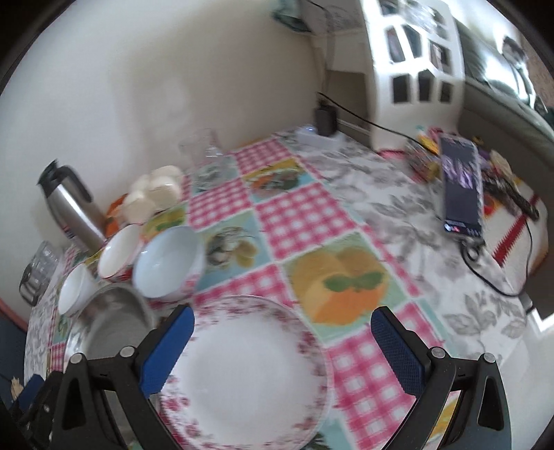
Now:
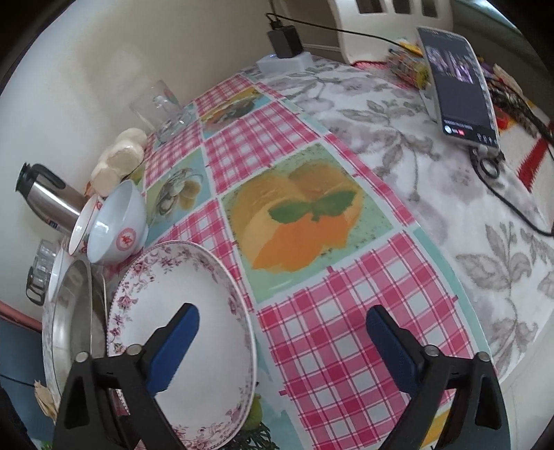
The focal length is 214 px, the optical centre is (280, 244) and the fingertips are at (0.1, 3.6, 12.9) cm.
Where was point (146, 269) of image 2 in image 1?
[210, 314]
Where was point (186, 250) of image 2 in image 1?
[262, 304]
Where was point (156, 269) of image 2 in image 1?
[222, 314]
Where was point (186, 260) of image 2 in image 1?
[257, 312]
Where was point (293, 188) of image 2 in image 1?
[340, 266]
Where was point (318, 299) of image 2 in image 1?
[359, 344]
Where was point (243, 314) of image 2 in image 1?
[317, 353]
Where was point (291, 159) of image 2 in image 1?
[337, 242]
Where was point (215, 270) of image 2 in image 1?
[290, 322]
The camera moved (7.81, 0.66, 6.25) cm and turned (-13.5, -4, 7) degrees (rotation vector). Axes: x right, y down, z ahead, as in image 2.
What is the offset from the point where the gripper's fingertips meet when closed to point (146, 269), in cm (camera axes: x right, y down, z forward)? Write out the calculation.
In image 1: (210, 314)
Lens distortion: too large to triangulate
Depth: about 18.0 cm
Right of the camera: about -13.3 cm
Down from the camera: about 2.5 cm
Offset = (right, down, depth) - fingertips = (-13.3, 2.5, 18.0) - (0.1, 3.6, 12.9) = (-13.4, -1.1, 5.1) cm
Between the fingers? no
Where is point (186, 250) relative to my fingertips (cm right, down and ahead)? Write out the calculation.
In image 1: (262, 304)
Lens distortion: small
With the camera's turn undone = (262, 304) rotated by (13.5, 4, -7) degrees = (282, 253)
Disparity in x = 282 - 186 = 96 px
Pixels from centre = 282 - 280 = 2 px
Depth = (focal length * move right - pixels from centre * move ahead) / disparity = (214 * 7.81 - 2 * 6.25) / 96 = (1671.34 - 12.5) / 96 = 1658.84 / 96 = 17.3 cm
Right of the camera: about -8.3 cm
Down from the camera: about 0.6 cm
Offset = (right, down, depth) - fingertips = (-8.3, 0.6, 17.3) - (0.1, 3.6, 12.9) = (-8.4, -3.0, 4.4) cm
Between the fingers? no
